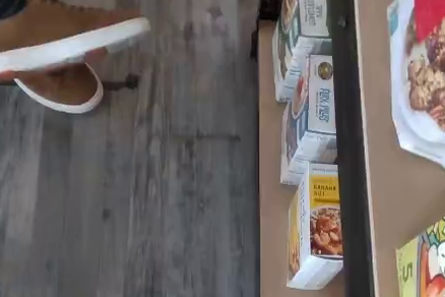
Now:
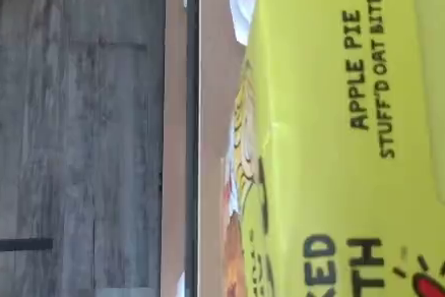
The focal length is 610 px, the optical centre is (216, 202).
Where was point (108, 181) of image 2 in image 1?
[206, 264]
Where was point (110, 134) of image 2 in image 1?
[207, 220]
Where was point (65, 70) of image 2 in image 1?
[166, 162]
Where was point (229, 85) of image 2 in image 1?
[395, 186]
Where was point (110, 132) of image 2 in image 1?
[207, 218]
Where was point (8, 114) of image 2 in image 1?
[115, 203]
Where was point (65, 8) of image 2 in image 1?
[166, 106]
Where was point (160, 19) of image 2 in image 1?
[251, 113]
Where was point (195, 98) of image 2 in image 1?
[362, 196]
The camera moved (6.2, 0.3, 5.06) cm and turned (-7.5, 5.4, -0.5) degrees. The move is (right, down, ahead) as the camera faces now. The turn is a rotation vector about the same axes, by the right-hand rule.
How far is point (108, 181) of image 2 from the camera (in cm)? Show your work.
Match in image 1: (206, 264)
Lens distortion: small
Corrected for the turn = (206, 264) rotated by (7.5, -5.4, 0.5) degrees = (148, 184)
Disparity in x = 148 − 108 = 40 px
Pixels from centre = 148 − 216 = -68 px
Depth = (focal length × move right − pixels from centre × move ahead) ÷ disparity = (610 × 6.2 − (-68) × 5.06) ÷ 40 = (3782 − (-344.08)) ÷ 40 = 4126.08 ÷ 40 = 103.2 cm
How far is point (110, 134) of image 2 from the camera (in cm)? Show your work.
Match in image 1: (207, 220)
Lens distortion: small
Corrected for the turn = (207, 220) rotated by (7.5, -5.4, 0.5) degrees = (149, 139)
Disparity in x = 149 − 110 = 39 px
Pixels from centre = 149 − 216 = -67 px
Depth = (focal length × move right − pixels from centre × move ahead) ÷ disparity = (610 × 6.2 − (-67) × 5.06) ÷ 39 = (3782 − (-339.02)) ÷ 39 = 4121.02 ÷ 39 = 105.7 cm
